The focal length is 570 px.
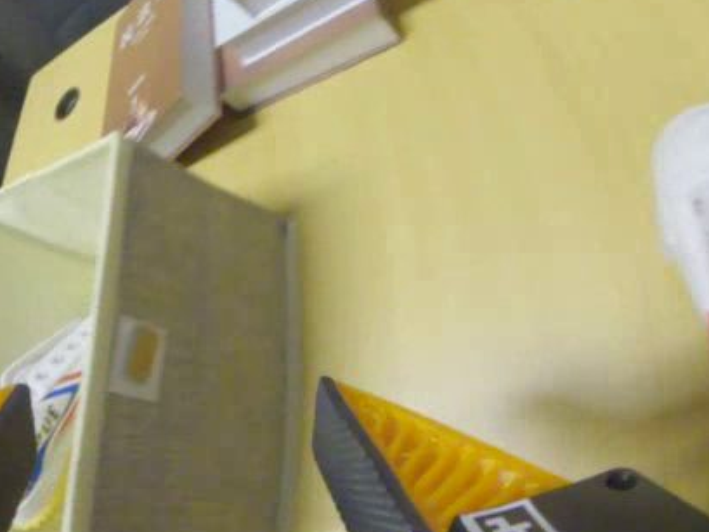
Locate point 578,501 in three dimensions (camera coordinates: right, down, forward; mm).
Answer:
(43, 49, 89)

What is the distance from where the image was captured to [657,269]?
287mm

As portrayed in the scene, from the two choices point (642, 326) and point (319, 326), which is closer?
point (642, 326)

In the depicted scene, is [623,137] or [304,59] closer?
[623,137]

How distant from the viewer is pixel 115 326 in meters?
0.241

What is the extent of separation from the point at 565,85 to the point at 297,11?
8.26 inches

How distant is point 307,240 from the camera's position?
0.405 m

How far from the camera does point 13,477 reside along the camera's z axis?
0.361 ft

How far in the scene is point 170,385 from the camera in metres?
0.267

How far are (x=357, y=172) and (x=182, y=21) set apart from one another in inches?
9.29

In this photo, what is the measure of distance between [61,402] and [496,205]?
0.306 meters

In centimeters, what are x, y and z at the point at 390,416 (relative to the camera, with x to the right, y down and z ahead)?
(1.1, 4.3, 13.9)

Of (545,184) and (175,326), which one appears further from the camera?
(545,184)

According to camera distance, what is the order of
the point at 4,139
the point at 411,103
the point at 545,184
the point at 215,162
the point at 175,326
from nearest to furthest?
the point at 175,326
the point at 545,184
the point at 411,103
the point at 215,162
the point at 4,139

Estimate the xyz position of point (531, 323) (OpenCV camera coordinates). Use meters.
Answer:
(0.102, 0.039, 0.314)

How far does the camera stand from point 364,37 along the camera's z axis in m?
0.408

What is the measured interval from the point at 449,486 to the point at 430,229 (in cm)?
26.8

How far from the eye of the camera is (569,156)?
331mm

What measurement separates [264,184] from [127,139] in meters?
0.175

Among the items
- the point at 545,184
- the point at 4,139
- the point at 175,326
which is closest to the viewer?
the point at 175,326

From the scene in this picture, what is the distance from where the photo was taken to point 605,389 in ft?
0.927

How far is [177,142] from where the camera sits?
1.479ft

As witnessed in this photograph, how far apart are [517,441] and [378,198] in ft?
0.667
